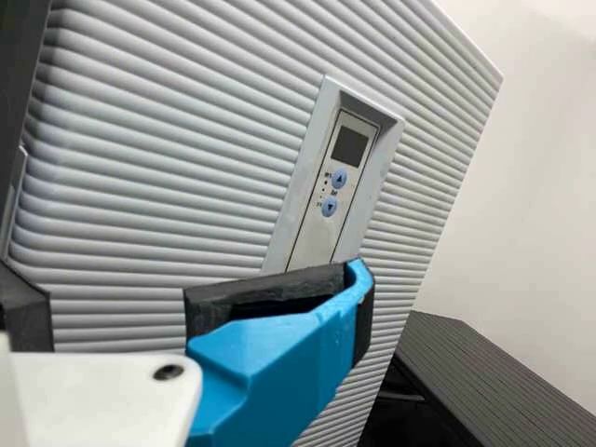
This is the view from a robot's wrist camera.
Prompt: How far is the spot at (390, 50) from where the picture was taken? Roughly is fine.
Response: Approximately 25 cm.

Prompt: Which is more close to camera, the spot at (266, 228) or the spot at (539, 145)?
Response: The spot at (266, 228).

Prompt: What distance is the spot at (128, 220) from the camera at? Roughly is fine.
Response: Approximately 19 cm.

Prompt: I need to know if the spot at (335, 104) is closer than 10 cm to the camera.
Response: No.

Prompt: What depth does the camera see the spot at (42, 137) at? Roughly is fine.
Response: Approximately 16 cm.

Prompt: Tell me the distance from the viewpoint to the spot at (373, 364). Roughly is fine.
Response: Approximately 37 cm.

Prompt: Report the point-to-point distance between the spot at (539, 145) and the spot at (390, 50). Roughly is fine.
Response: Approximately 78 cm.

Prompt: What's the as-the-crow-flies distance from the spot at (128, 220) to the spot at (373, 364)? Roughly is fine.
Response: Approximately 26 cm.

